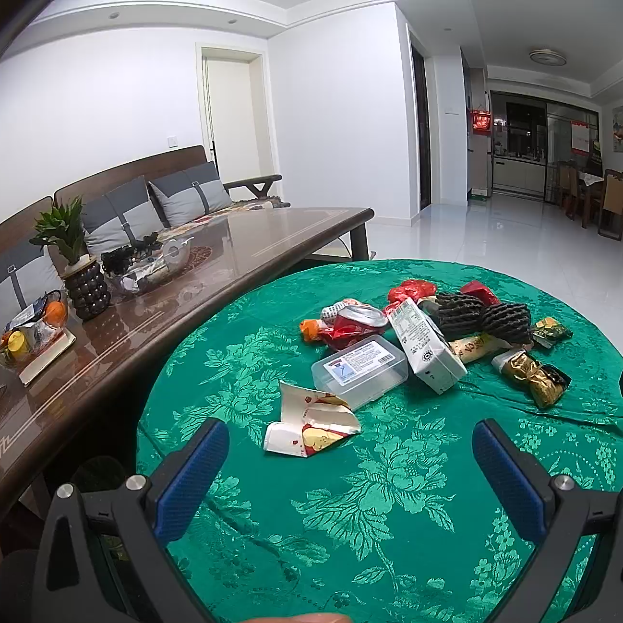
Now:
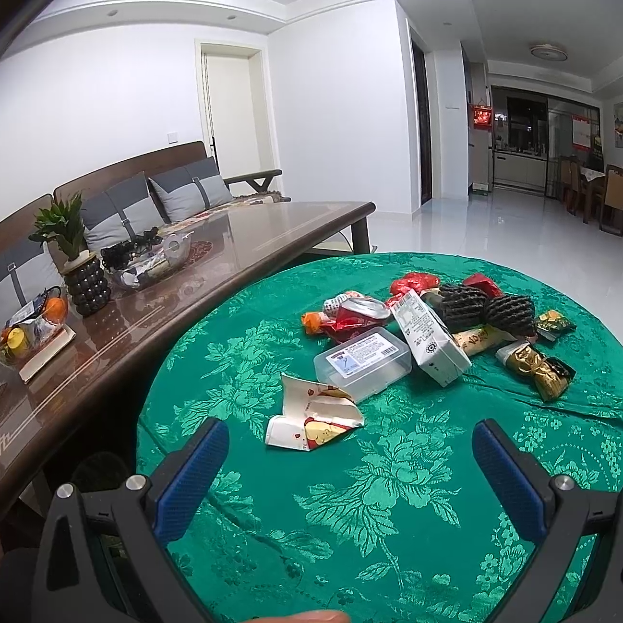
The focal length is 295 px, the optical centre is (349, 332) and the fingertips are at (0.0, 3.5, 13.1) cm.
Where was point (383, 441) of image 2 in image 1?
[379, 448]
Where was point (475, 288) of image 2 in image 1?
[472, 296]
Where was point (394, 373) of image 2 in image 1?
[390, 381]
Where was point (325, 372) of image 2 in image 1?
[322, 380]
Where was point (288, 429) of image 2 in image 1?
[286, 435]
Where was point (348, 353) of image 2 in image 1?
[345, 361]
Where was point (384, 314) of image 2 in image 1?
[381, 322]
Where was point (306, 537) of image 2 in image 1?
[303, 542]
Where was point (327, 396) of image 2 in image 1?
[324, 403]
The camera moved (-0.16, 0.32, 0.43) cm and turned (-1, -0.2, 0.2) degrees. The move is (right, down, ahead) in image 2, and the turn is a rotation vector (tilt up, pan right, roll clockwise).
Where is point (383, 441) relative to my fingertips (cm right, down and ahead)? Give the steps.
In image 1: (379, 448)
Lens distortion: small
With the camera's turn undone = (379, 448) rotated by (1, 0.2, -0.2) degrees = (380, 442)
Disparity in x = 380 - 383 = -3 px, too small to triangulate
Depth ≈ 24.7 cm
Right of the camera ≈ 3.0 cm
Down from the camera ≈ 9.6 cm
From the fingertips = (right, down, depth) - fingertips = (3.0, 9.6, 24.7) - (0.0, 3.5, 13.1) = (3.0, 6.1, 11.6) cm
Between the fingers? no
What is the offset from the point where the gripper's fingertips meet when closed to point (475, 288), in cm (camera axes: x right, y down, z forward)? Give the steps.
In image 1: (472, 296)
Lens distortion: small
With the camera's turn undone = (472, 296) rotated by (1, 0.2, -0.2) degrees = (473, 290)
Disparity in x = 473 - 475 = -2 px, too small to triangulate
Depth ≈ 33.2 cm
Right of the camera ≈ 15.3 cm
Down from the camera ≈ -5.4 cm
From the fingertips = (right, down, depth) - fingertips = (15.3, -5.4, 33.2) - (0.0, 3.5, 13.1) = (15.3, -8.9, 20.1) cm
Between the fingers? no
